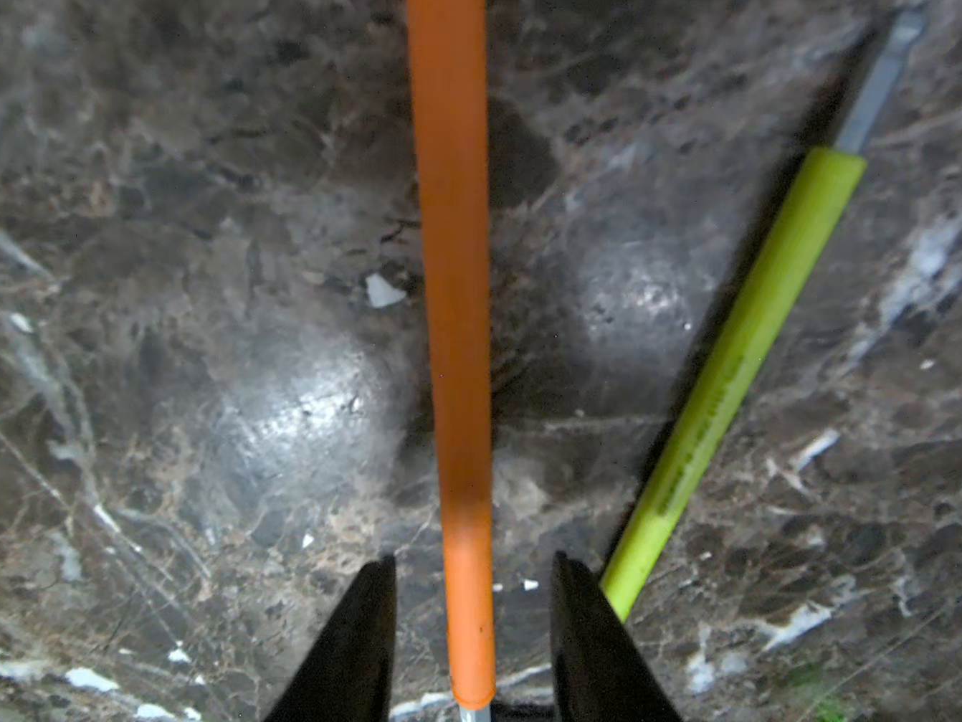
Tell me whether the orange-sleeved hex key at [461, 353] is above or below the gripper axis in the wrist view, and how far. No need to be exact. up by 5cm
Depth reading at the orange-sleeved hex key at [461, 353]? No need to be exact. 8cm
